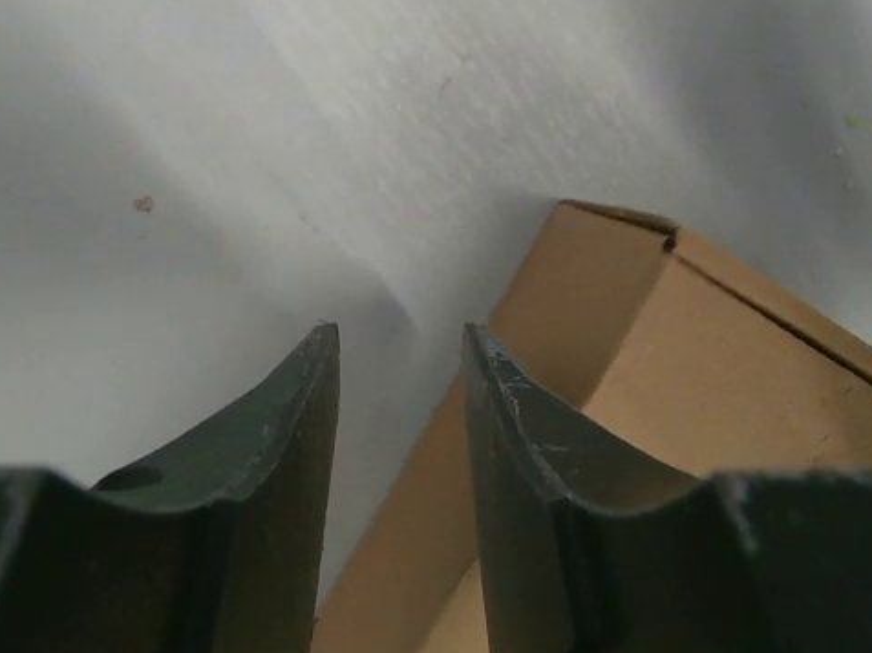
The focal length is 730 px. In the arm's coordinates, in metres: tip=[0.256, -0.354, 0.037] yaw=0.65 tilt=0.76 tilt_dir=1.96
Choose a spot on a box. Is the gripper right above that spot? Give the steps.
Box: at (662, 337)
Where the gripper would land: (369, 316)
Offset right in the image ≈ 0.044 m
Offset up in the image ≈ 0.005 m, ignoring height (the point only appears below the landing spot because of the viewpoint)
Image right, in the arm's axes = (cos(yaw), sin(yaw)) = (cos(0.65), sin(0.65)) = (0.796, 0.605)
Image up, in the arm's axes = (-sin(yaw), cos(yaw)) = (-0.605, 0.796)
Move = offset right · image right + offset up · image up = 0.044 · (0.796, 0.605) + 0.005 · (-0.605, 0.796) = (0.032, 0.031) m
New position = tip + move = (0.256, -0.354) + (0.032, 0.031) = (0.288, -0.323) m
Length of the move = √(0.032² + 0.031²) = 0.045 m
Lined up (within 0.02 m)? 0.045 ≥ 0.02, so no
